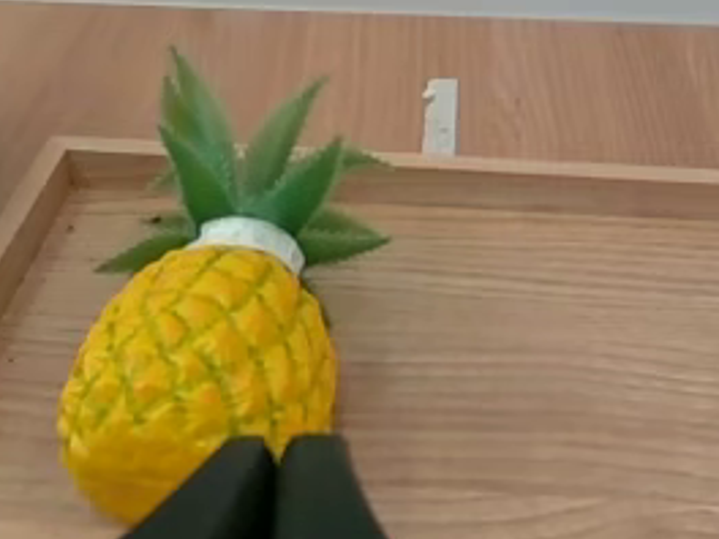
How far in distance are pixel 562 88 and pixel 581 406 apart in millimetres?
180

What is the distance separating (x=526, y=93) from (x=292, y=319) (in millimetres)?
215

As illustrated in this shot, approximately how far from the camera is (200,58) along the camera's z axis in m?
0.44

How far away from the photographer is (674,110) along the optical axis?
16.00 inches

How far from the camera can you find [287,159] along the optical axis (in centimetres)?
29.6

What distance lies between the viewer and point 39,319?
1.015 ft

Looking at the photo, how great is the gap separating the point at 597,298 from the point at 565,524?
82 mm

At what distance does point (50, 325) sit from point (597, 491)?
159 millimetres

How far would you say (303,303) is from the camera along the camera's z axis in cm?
24.5

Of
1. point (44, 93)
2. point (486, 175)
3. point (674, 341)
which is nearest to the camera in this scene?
point (674, 341)

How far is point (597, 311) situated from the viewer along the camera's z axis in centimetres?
30.8

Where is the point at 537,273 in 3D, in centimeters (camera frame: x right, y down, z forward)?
(5.4, 0.1, 32.1)

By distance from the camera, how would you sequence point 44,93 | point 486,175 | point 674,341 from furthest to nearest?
point 44,93
point 486,175
point 674,341

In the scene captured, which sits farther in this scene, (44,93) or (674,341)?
(44,93)

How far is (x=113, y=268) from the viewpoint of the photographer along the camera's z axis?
27.5 centimetres

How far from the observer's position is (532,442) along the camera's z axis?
271 millimetres

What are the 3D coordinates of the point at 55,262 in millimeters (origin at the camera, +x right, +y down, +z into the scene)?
(-93, -3, 329)

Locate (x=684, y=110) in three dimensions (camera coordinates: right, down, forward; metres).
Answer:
(0.128, -0.063, 0.406)

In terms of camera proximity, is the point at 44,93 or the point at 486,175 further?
the point at 44,93

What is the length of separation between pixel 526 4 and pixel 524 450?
25.8 cm

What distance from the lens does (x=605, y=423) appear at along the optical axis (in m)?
0.28
